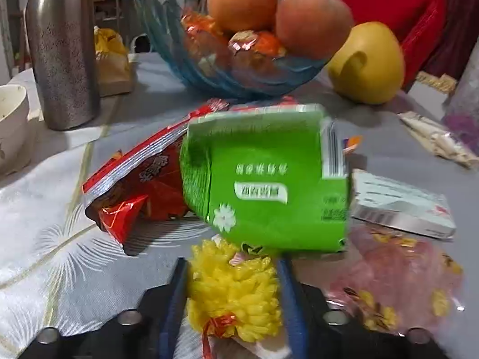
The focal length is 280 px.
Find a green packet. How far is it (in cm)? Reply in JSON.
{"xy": [264, 175], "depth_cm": 11.9}
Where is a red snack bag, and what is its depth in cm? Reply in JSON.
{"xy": [138, 183], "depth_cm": 16.1}
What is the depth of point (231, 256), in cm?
12.4
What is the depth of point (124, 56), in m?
0.303
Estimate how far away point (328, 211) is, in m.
0.111
